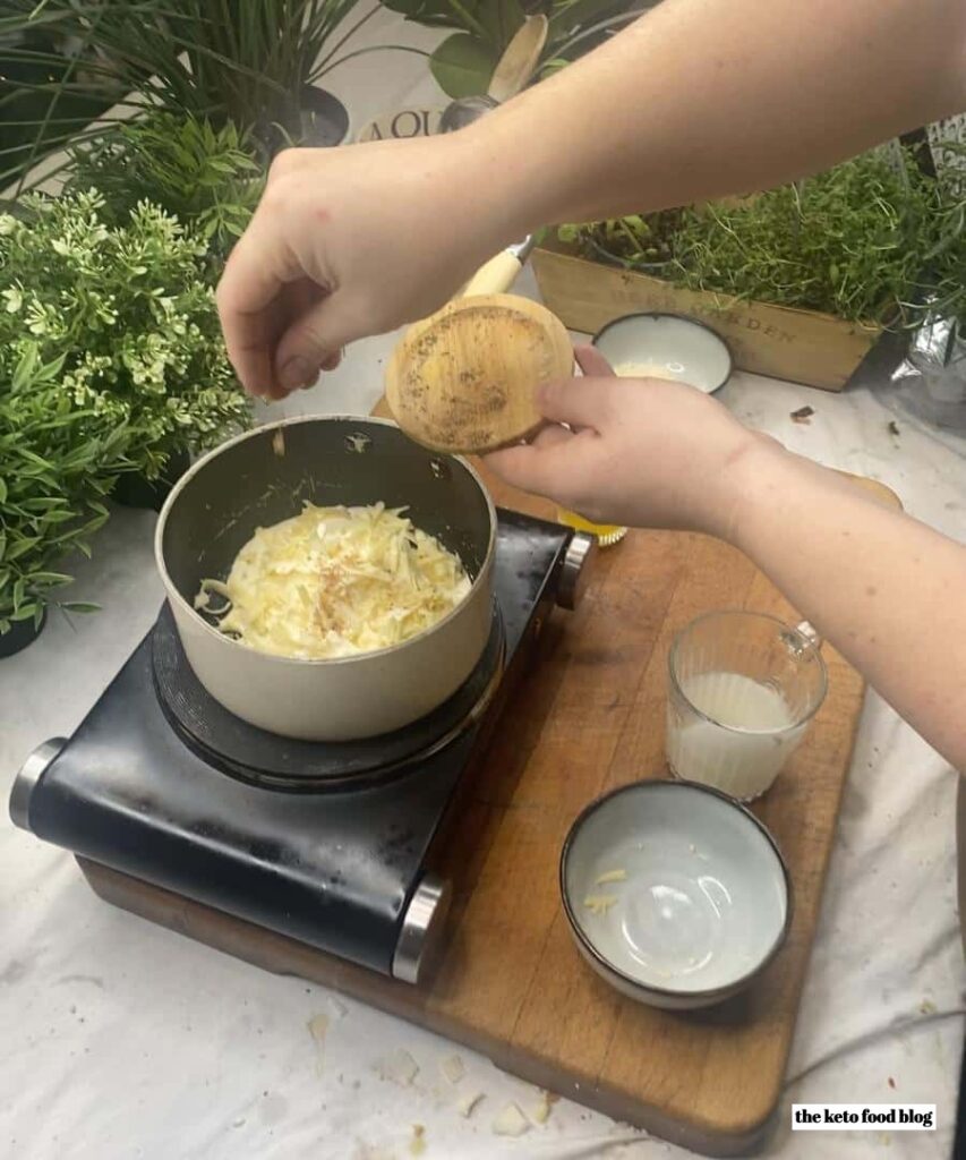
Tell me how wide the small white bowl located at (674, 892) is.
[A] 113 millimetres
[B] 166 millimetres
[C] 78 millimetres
[A]

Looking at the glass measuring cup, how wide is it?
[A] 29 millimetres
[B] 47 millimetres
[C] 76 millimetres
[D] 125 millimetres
[C]

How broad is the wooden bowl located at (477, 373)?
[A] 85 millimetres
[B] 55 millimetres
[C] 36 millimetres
[A]

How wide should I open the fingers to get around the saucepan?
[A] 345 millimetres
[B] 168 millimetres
[B]

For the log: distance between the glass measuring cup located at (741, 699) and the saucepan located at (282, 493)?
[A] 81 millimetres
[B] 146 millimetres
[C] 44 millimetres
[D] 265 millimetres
[D]

